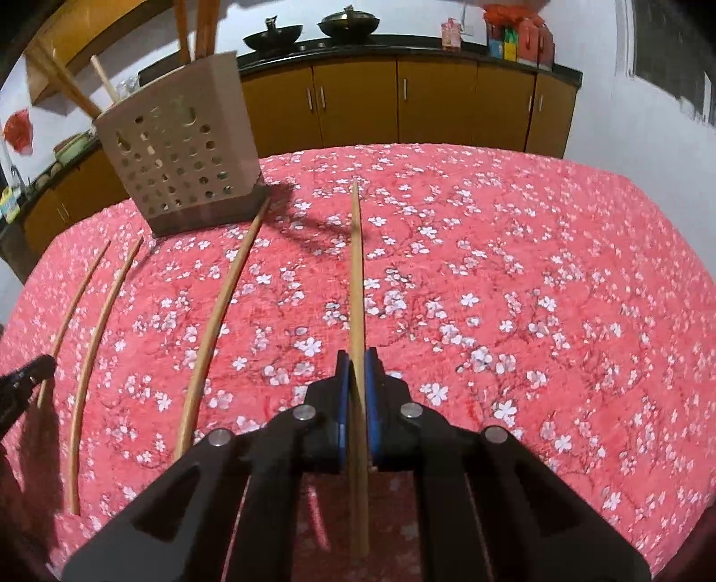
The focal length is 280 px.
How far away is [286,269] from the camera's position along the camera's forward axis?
0.178 meters

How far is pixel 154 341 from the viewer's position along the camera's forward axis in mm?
145

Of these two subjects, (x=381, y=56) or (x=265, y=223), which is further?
(x=381, y=56)

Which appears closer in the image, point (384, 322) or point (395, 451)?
point (395, 451)

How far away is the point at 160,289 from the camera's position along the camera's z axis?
6.89 inches

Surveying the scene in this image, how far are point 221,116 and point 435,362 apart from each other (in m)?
0.209

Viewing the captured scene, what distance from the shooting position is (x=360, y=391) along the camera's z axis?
0.380ft

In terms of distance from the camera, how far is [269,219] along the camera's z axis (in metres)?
0.219

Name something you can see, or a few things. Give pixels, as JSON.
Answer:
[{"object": "counter", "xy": [484, 57]}]

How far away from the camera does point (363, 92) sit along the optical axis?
1.023 m

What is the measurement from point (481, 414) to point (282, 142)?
1.381m

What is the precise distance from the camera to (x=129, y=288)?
0.591ft

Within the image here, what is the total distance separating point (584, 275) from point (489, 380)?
0.129 meters

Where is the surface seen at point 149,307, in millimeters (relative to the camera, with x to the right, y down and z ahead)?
(-156, 12, 164)

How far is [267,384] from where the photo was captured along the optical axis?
12.7cm

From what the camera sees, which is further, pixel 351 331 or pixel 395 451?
pixel 351 331

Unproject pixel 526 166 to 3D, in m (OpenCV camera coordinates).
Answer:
(0.217, -0.161, 0.279)

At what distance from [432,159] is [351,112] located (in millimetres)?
1076
